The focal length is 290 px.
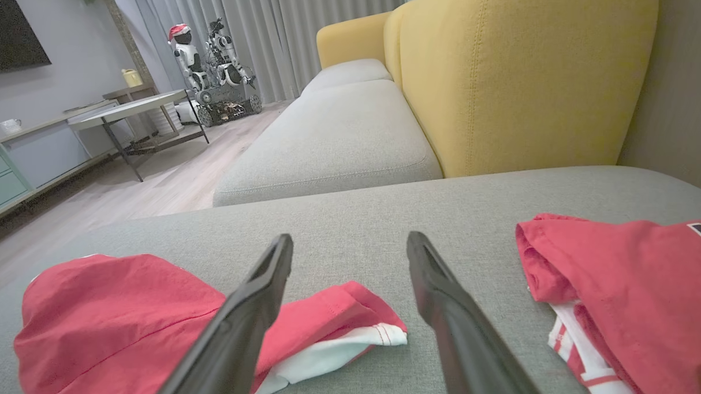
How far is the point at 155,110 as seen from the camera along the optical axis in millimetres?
3021

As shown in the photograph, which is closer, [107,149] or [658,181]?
[658,181]

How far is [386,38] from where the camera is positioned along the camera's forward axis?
2292mm

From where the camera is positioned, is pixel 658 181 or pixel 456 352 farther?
pixel 658 181

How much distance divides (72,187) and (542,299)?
313.5 cm

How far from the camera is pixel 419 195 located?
1.386ft

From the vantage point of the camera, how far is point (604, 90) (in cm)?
46.8

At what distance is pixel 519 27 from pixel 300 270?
0.477 metres

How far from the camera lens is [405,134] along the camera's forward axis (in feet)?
2.448

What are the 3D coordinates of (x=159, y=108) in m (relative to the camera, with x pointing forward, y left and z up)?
(3.008, 2.022, 0.936)

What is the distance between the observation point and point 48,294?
0.229m

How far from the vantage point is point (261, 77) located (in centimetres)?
369.2

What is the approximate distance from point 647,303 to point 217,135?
3036 millimetres

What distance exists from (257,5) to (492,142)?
3726mm

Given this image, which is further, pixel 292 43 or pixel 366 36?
pixel 292 43

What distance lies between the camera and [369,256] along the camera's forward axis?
1.022ft

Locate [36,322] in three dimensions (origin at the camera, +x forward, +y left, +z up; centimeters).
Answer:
(21.5, 26.7, -10.5)
